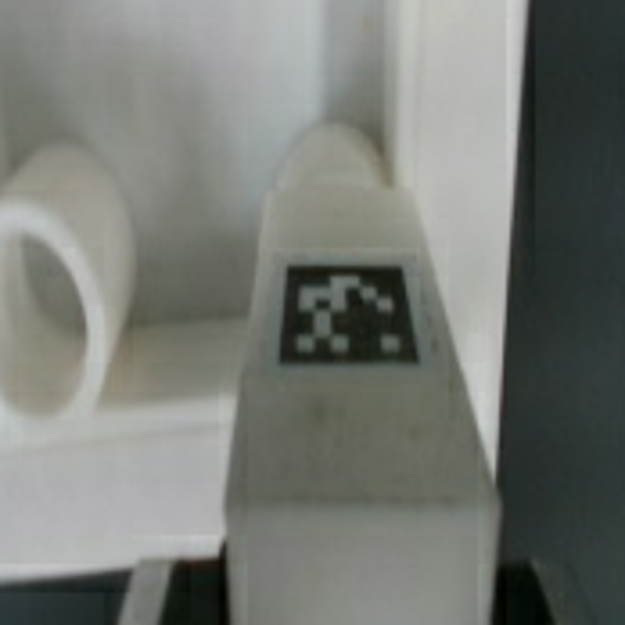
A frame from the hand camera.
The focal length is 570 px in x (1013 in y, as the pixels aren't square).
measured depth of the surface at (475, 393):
0.136 m.
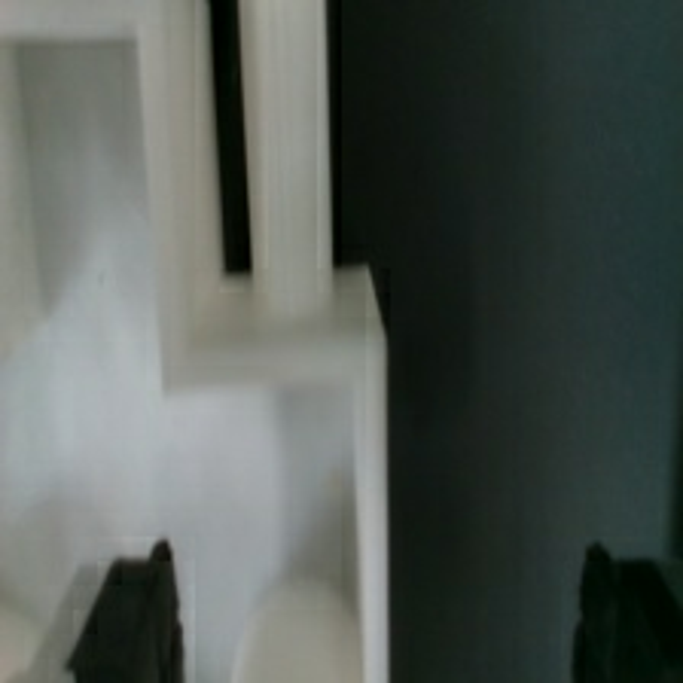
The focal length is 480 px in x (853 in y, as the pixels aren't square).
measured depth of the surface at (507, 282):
0.111 m.
